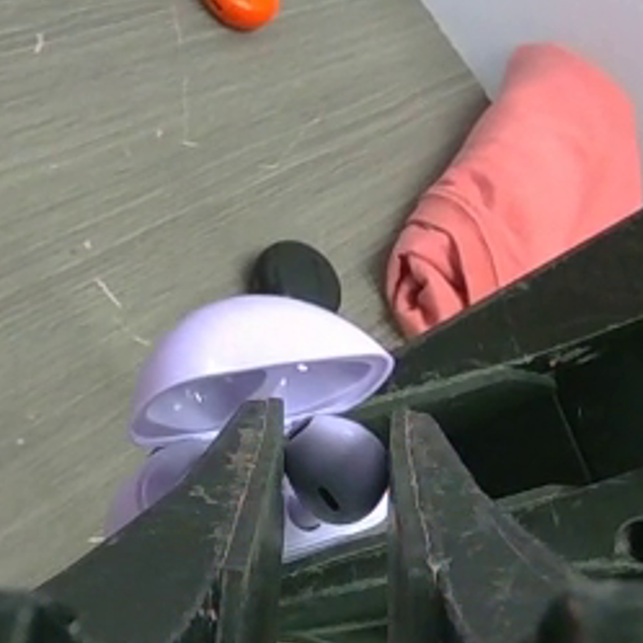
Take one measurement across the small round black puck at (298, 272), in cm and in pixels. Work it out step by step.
Actual size ≈ 4.5 cm
Edge pixels: (256, 262), (339, 282)
Apparent size = √((339 − 256)² + (282 − 262)²) = 85 px
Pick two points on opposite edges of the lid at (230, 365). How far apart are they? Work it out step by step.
Actual size ≈ 3.8 cm
Edge pixels: (139, 381), (373, 340)
Apparent size = √((373 − 139)² + (381 − 340)²) = 238 px
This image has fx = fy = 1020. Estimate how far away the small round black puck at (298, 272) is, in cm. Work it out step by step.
Depth = focal length × actual size / apparent size = 1020 × 4.5 / 85 = 54.0 cm
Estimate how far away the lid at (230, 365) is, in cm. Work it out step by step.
Depth = focal length × actual size / apparent size = 1020 × 3.8 / 238 = 16.3 cm
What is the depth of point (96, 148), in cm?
49.1
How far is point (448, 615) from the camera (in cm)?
7.4
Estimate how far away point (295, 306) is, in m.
0.160
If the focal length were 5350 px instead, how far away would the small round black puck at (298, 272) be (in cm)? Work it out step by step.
Depth = focal length × actual size / apparent size = 5350 × 4.5 / 85 = 283.2 cm
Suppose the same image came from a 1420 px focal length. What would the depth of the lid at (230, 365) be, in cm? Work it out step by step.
Depth = focal length × actual size / apparent size = 1420 × 3.8 / 238 = 22.7 cm
